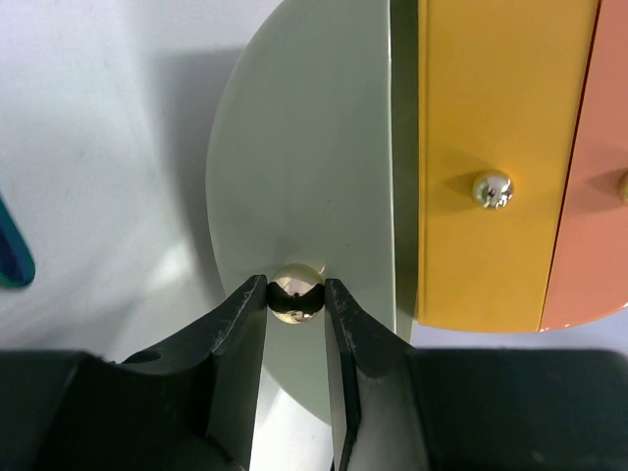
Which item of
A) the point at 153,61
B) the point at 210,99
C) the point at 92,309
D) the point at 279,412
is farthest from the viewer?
the point at 279,412

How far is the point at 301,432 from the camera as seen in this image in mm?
320

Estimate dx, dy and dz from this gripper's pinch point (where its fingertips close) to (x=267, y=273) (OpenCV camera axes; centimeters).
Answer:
(-1.1, -0.4, 0.3)

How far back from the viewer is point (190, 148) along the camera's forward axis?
0.548ft

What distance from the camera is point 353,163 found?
0.414ft

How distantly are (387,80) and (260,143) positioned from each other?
0.150 ft

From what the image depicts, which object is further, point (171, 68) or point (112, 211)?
point (171, 68)

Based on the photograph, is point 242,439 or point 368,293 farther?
point 368,293

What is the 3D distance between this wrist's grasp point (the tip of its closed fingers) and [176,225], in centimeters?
5.6

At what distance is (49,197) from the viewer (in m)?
0.104

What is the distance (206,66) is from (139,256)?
0.095 metres

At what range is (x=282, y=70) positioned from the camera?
11.9 centimetres

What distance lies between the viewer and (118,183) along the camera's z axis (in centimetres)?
12.8

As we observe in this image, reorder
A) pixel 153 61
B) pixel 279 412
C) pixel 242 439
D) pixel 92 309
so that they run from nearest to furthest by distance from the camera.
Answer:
1. pixel 242 439
2. pixel 92 309
3. pixel 153 61
4. pixel 279 412

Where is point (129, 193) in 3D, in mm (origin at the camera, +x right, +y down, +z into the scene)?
(-63, -17, 133)

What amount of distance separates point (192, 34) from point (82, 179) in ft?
0.293

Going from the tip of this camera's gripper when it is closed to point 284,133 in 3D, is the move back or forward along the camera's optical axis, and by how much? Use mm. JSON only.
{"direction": "back", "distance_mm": 22}

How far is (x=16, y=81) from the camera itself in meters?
0.095

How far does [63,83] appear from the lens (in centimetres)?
10.7

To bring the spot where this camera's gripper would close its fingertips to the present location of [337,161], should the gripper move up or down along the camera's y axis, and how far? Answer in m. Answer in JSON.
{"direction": "up", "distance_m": 0.044}

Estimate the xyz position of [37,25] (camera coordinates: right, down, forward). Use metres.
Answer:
(-0.072, -0.057, 0.100)

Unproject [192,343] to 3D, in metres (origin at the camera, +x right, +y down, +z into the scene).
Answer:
(-0.025, 0.022, 0.082)

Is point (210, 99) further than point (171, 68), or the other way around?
point (210, 99)

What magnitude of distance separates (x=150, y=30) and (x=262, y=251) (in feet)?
0.301

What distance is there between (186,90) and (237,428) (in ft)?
0.443

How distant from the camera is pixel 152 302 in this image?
14.5cm

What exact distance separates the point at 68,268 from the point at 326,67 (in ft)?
0.318
